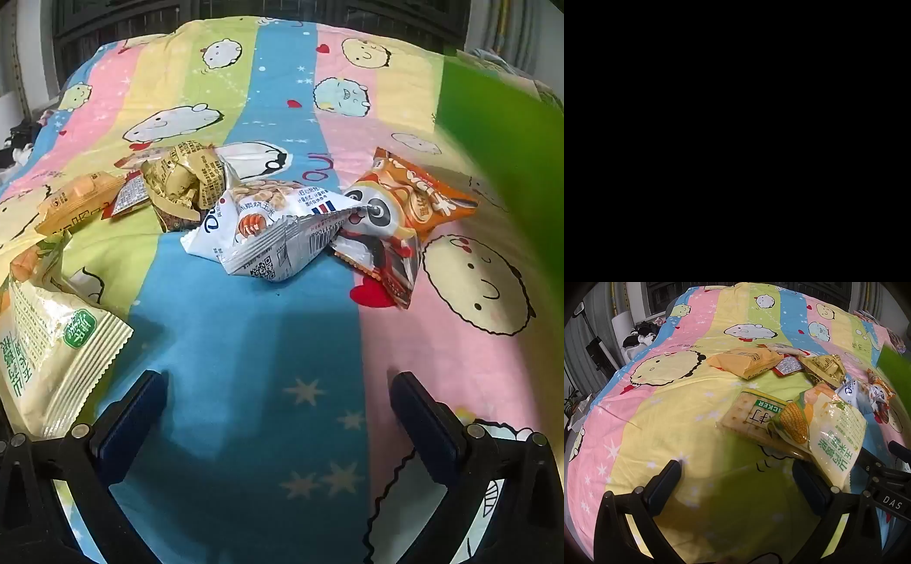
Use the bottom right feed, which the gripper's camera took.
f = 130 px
The bed located at x=639, y=416 and the corn bag located at x=824, y=434 are 18.3 centimetres apart.
Pixel x=774, y=335 and the cracker pack located at x=748, y=414 are 34.0 centimetres apart.
Pixel x=701, y=355 and pixel x=732, y=348 are 6.7 centimetres apart.
Pixel x=668, y=323 and pixel x=761, y=510 are 53.9 centimetres apart.
Pixel x=761, y=339 and pixel x=683, y=503 are 35.7 centimetres apart.
Pixel x=683, y=503 sits 8.1 centimetres from the camera.
Along the camera's viewing axis, the bed located at x=639, y=416 is 12.6 centimetres out.
Depth-wise, of the corn bag located at x=824, y=434 and pixel x=732, y=348, the nearer is the corn bag located at x=824, y=434.
